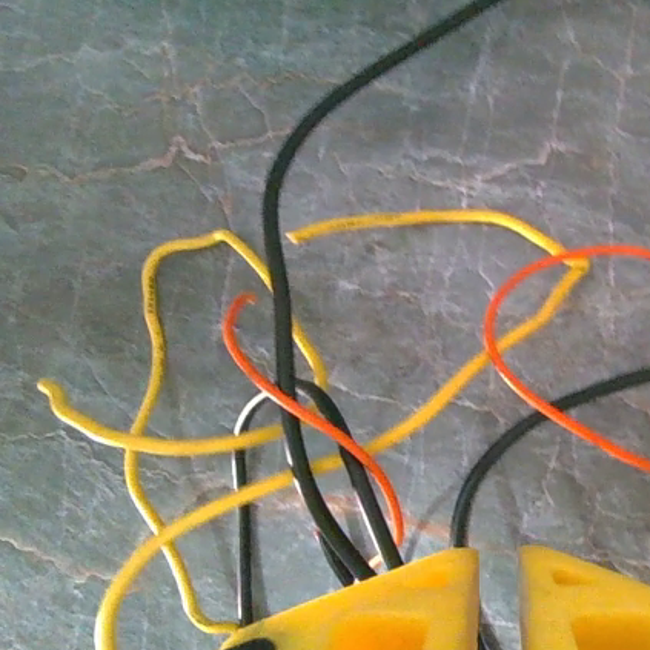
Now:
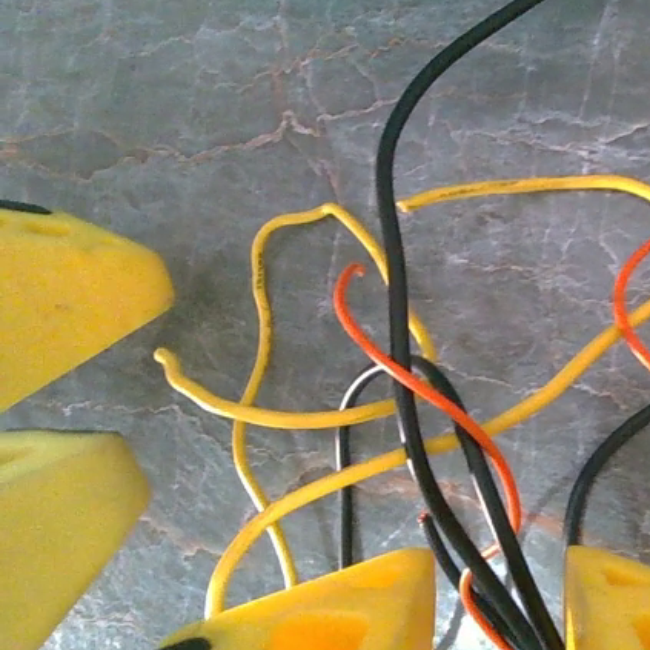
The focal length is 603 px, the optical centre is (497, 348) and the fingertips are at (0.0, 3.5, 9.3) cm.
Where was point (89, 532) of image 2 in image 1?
out of view
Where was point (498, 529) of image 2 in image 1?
[379, 540]
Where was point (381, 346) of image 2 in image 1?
[271, 370]
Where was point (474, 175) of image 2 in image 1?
[362, 207]
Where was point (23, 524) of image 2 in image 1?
out of view
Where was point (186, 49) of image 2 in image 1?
[66, 68]
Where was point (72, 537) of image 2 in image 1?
out of view
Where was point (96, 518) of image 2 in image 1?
out of view
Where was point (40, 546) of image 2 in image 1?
out of view
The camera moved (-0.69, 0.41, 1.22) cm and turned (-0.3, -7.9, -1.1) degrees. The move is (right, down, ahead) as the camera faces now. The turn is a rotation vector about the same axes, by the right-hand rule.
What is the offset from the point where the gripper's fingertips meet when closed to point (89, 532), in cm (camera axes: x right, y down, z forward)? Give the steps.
In image 1: out of view, so can't triangulate
Depth ≈ 8.4 cm
Right of the camera = (x − centre x) × depth ÷ focal length = (89 − 497) × 8.4 ÷ 603 = -5.7 cm
Down from the camera = (y − centre y) × depth ÷ focal length = (532 − 348) × 8.4 ÷ 603 = 2.6 cm
Offset = (right, down, depth) − fingertips = (-5.7, 2.6, 8.4) − (0.0, 3.5, 9.3) = (-5.7, -0.9, -0.9) cm
Would closing now pinch that exact spot? no
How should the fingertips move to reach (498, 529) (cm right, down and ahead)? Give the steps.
In image 1: (379, 540)
Lens distortion: small
Corrected for the turn = (379, 540) rotated by (0.3, 7.9, 1.1) degrees = (460, 532)
Shift in x = 460 − 498 = -38 px
Pixels from centre = 460 − 497 = -37 px
Depth = (focal length × move right − pixels from centre × move ahead) ÷ shift = (603 × (-0.69) − (-37) × 1.22) ÷ (-38) = (-416.07 − (-45.14)) ÷ (-38) = -370.93 ÷ (-38) = 9.8 cm
Right of the camera = (x − centre x) × depth ÷ focal length = (498 − 497) × 9.8 ÷ 603 = 0.0 cm
Down from the camera = (y − centre y) × depth ÷ focal length = (529 − 348) × 9.8 ÷ 603 = 2.9 cm
Offset = (right, down, depth) − fingertips = (0.0, 2.9, 9.8) − (0.0, 3.5, 9.3) = (0.0, -0.6, 0.5) cm
Would closing now pinch that exact spot? maybe
